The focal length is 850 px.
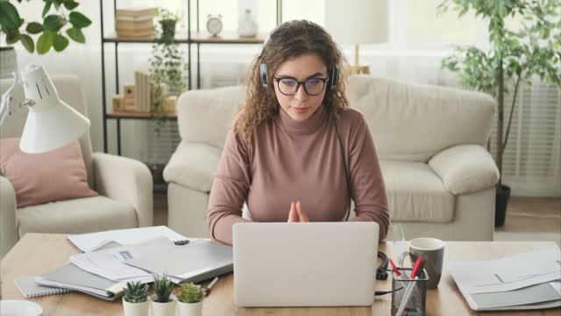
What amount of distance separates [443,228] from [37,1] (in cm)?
271

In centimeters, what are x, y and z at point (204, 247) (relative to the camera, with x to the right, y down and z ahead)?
(-18, 21, 201)

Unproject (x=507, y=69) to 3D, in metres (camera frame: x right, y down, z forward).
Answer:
(1.20, -0.47, 4.48)

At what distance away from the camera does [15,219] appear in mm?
3254

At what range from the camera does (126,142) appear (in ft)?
17.0

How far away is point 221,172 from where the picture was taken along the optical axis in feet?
7.36

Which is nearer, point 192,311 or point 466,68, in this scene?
point 192,311

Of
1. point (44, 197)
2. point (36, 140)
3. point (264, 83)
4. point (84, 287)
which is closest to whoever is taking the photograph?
point (36, 140)

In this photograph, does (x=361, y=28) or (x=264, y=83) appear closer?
(x=264, y=83)

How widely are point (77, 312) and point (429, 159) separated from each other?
2767mm

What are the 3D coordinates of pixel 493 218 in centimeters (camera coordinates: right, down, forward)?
(94, 26, 372)

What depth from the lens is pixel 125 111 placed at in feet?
15.6

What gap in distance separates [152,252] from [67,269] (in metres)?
0.20

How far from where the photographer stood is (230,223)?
82.6 inches

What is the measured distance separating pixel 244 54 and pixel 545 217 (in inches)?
78.0

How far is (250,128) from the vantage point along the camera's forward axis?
2.25 m

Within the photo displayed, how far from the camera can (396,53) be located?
16.7 feet

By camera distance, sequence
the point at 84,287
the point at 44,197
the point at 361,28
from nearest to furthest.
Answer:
the point at 84,287, the point at 44,197, the point at 361,28

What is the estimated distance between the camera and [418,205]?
3.72 meters

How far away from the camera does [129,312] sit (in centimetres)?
159

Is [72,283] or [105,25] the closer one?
[72,283]

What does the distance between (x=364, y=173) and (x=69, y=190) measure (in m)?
1.79

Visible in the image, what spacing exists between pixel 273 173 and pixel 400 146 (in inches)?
80.5
